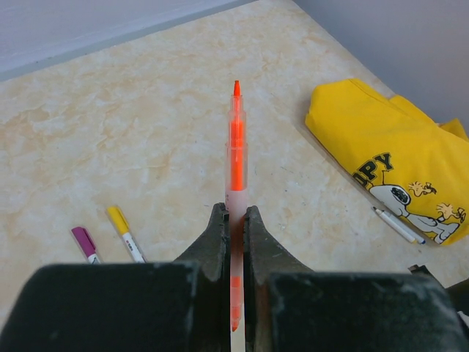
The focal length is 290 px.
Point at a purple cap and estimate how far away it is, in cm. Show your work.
Location: (80, 232)
Edge pixels: (77, 227), (92, 254)
Apparent size = sqrt((92 - 77)^2 + (254 - 227)^2) = 31 px
True size ≈ 3.9 cm
Distance from the camera = focal length * true size / apparent size = 290 * 3.9 / 31 = 36.5 cm
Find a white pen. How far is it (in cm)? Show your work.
Location: (390, 219)
Edge pixels: (374, 207), (421, 243)
Apparent size = sqrt((421 - 374)^2 + (243 - 207)^2) = 59 px
True size ≈ 9.5 cm
Distance from the camera = focal length * true size / apparent size = 290 * 9.5 / 59 = 46.7 cm
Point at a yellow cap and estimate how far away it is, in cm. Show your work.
Location: (118, 218)
Edge pixels: (111, 206), (126, 233)
Apparent size = sqrt((126 - 111)^2 + (233 - 206)^2) = 31 px
True size ≈ 4.1 cm
Distance from the camera = focal length * true size / apparent size = 290 * 4.1 / 31 = 38.4 cm
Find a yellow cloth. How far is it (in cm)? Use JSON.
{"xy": [411, 160], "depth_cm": 48.1}
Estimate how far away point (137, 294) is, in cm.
3.2
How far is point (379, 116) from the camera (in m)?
0.532
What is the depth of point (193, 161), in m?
0.448
